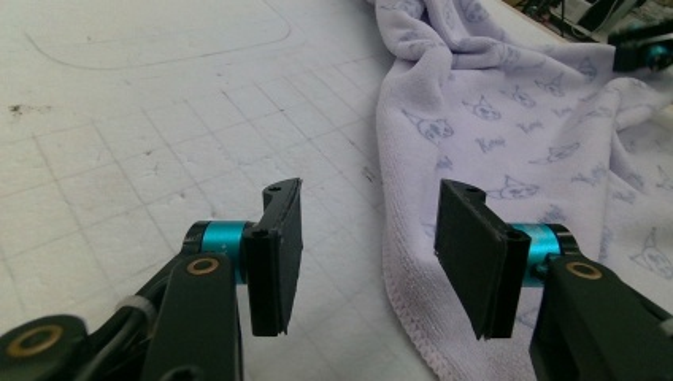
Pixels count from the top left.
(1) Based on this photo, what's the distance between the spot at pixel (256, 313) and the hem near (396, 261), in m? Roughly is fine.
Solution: roughly 0.07 m
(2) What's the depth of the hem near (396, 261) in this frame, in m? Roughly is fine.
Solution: Depth: 0.13 m.
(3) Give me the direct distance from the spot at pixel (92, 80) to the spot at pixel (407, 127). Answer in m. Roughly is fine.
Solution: Approximately 0.15 m.
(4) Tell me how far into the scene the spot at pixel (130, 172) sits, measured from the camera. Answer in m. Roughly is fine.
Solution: About 0.13 m.
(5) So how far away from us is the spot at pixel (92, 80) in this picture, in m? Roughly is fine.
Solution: 0.16 m from the camera.
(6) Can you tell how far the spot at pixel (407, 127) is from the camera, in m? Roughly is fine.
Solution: 0.18 m.
